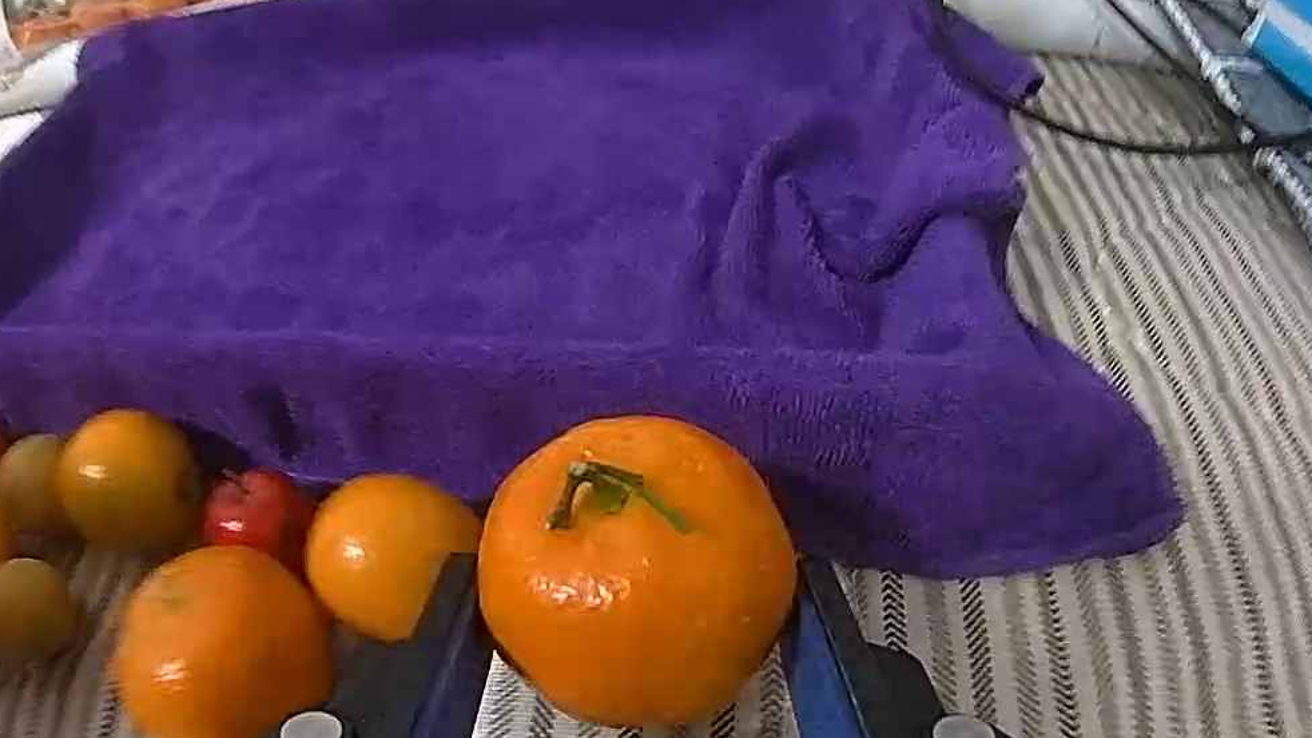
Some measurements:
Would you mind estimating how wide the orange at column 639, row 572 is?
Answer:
Approx. 4.1 cm.
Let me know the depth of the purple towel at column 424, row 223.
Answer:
Approx. 23.3 cm.
